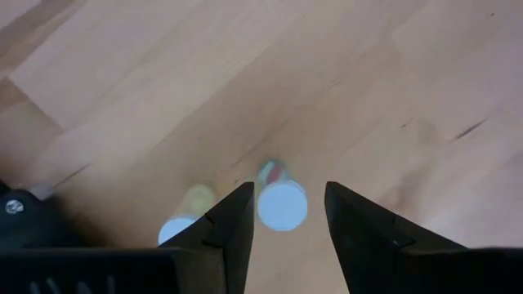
Gripper vs the small white-capped medicine bottle near 281,205 in the camera picture: move up or move down to point straight at it?
down
Distance the end effector must still advance to come level with the small white-capped medicine bottle near 281,205 (mm)?
23
What lateral offset do the fingertips have to make up to be aligned with the small white-capped medicine bottle near 281,205 (mm)? Use signs: + is right.
-1
